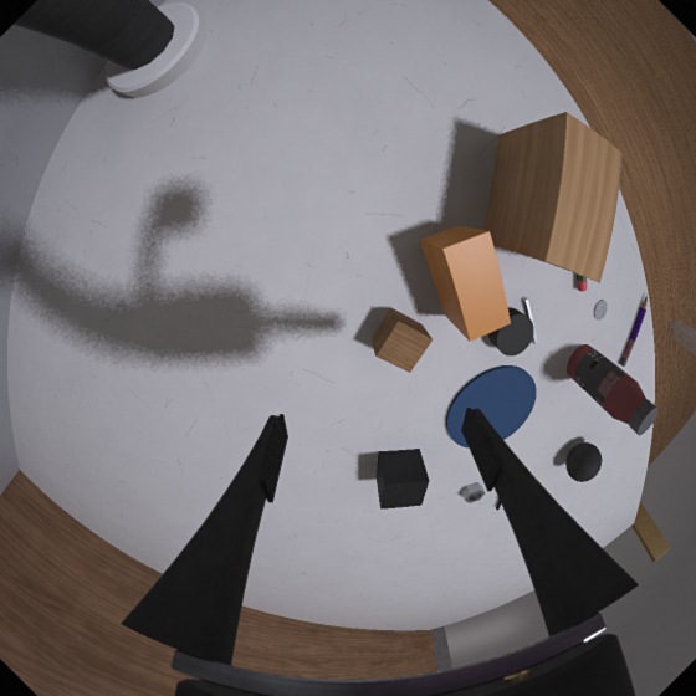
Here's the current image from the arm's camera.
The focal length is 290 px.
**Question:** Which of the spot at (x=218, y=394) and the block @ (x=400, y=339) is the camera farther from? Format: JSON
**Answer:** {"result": "spot at (x=218, y=394)"}

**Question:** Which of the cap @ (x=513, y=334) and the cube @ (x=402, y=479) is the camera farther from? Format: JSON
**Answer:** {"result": "cube"}

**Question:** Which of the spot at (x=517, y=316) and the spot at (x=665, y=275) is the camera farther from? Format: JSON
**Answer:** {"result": "spot at (x=665, y=275)"}

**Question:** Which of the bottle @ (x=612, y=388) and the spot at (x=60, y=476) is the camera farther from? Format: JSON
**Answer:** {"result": "spot at (x=60, y=476)"}

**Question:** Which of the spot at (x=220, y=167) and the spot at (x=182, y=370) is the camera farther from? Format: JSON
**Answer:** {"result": "spot at (x=182, y=370)"}

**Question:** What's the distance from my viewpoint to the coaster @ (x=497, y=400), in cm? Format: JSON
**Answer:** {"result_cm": 25.7}

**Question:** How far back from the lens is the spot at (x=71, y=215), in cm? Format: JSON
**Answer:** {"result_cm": 16.0}

